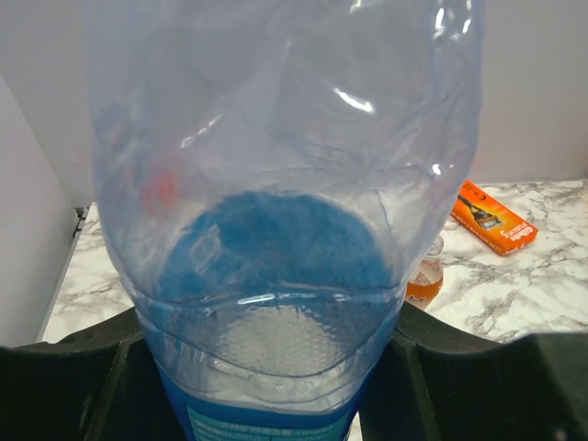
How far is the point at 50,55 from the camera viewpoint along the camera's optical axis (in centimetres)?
50.3

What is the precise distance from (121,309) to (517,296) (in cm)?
64.0

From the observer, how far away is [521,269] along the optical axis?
643 millimetres

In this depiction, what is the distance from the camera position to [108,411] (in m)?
0.063

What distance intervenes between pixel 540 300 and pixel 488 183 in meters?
0.313

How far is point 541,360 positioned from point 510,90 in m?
0.755

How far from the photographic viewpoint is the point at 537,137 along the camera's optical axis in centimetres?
73.4

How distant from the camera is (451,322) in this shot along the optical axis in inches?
21.99

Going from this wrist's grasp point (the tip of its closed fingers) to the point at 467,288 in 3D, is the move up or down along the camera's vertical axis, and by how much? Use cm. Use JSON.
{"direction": "down", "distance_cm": 8.8}

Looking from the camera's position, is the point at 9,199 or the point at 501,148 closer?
the point at 9,199

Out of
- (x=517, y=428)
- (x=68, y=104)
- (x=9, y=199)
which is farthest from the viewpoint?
(x=68, y=104)

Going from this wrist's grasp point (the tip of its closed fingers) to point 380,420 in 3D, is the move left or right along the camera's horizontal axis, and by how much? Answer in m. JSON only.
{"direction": "right", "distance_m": 0.026}

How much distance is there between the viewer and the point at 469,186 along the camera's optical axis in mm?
767

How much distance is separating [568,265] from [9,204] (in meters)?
0.931

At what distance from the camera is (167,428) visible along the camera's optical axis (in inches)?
3.47

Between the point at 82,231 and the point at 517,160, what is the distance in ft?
2.928

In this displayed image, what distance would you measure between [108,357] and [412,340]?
5.6 centimetres

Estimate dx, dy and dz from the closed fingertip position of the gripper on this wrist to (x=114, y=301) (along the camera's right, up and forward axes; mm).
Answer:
(-274, -100, 401)

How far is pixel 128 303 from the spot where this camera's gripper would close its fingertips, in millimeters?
481

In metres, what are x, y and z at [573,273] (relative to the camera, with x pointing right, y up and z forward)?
(0.502, -0.088, 0.645)

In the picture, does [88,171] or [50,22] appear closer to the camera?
[50,22]

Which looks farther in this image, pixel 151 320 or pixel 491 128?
pixel 491 128

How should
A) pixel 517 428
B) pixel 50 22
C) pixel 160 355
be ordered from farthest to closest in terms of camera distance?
pixel 50 22 → pixel 160 355 → pixel 517 428

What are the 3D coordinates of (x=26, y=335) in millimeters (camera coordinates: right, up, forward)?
(-392, -161, 516)

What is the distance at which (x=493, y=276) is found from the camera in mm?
629

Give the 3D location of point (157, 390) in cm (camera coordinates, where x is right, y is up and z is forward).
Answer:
(-3.2, -3.8, 8.2)

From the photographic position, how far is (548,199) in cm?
78.8
